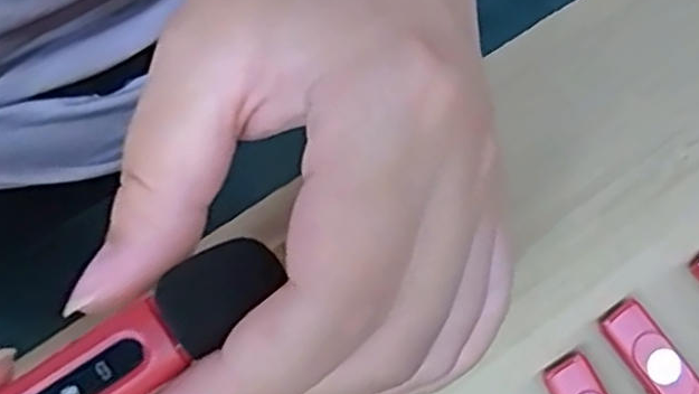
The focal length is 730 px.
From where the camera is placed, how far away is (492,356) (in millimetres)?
246

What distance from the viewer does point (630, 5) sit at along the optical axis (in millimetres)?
255

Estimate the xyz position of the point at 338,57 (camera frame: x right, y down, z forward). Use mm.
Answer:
(-1, -26, 139)

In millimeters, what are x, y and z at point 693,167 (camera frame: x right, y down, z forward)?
(123, -10, 242)

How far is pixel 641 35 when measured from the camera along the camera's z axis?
0.827ft

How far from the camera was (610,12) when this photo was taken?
257mm

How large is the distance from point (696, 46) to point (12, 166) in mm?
350

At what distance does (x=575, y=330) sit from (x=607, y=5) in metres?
0.12

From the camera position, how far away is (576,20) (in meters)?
0.26

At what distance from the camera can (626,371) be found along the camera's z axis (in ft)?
0.77

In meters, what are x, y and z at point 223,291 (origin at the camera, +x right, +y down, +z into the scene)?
(-0.022, 0.017, 0.153)

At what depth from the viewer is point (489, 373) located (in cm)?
24.6

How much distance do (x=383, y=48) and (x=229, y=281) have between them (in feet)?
0.18

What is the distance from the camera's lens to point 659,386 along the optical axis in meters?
0.22

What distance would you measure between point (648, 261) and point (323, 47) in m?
0.15

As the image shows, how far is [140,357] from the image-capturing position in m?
0.15
